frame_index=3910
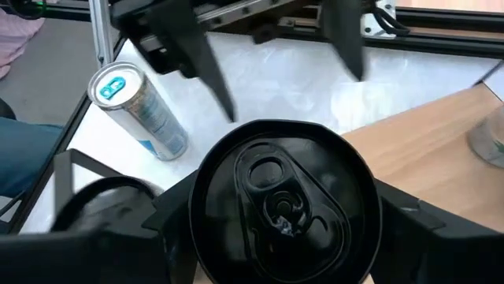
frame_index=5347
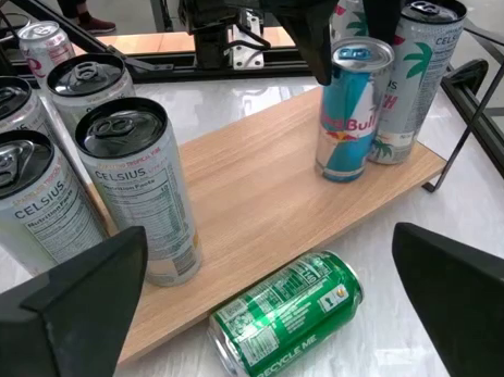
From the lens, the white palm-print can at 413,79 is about 304 millimetres away.
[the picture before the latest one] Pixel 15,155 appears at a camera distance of 546 millimetres.
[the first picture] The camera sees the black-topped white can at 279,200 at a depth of 79 millimetres.
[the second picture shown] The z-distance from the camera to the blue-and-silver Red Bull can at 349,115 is 300 millimetres.
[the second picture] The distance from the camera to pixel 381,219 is 399 millimetres.
